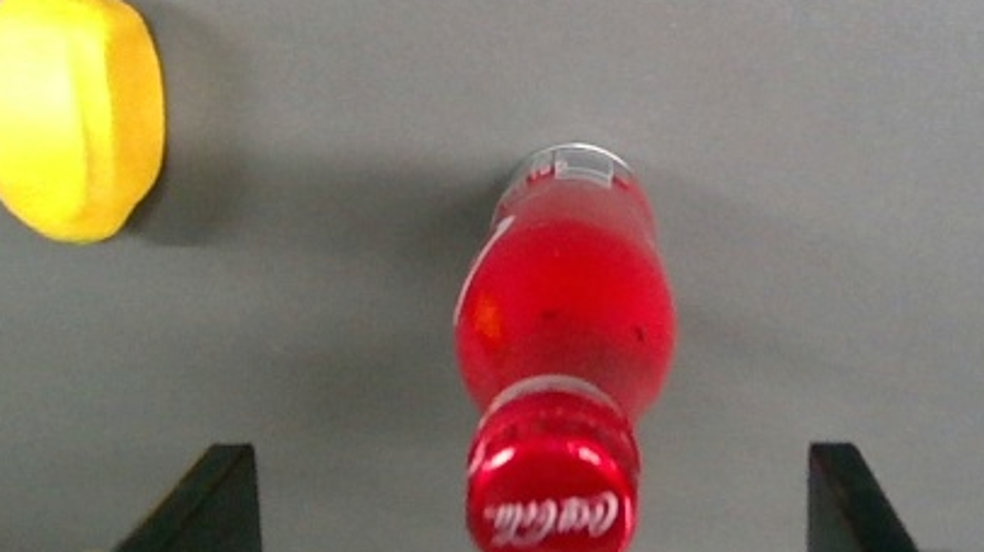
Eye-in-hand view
Would the coke bottle at (x=568, y=330) take up more of the picture if it were relocated to the lemon's position? No.
After turning the picture upside down, would the coke bottle at (x=568, y=330) end up nearer the top edge than the lemon? Yes.
Were the photo printed and hung upside down on a wall, which of the lemon or the coke bottle at (x=568, y=330) would be seen nearer the floor? The lemon.
If the gripper traveled in a straight line from the camera to each object, which trip would be longer, the lemon or the coke bottle at (x=568, y=330)? The lemon.
After the wrist spins the camera half a turn around its viewing axis, where would the lemon be relative to the coke bottle at (x=568, y=330): right or left? Right.
In a horizontally mirrored copy of this shot, the coke bottle at (x=568, y=330) sits on which side of the lemon, left or right? Left.
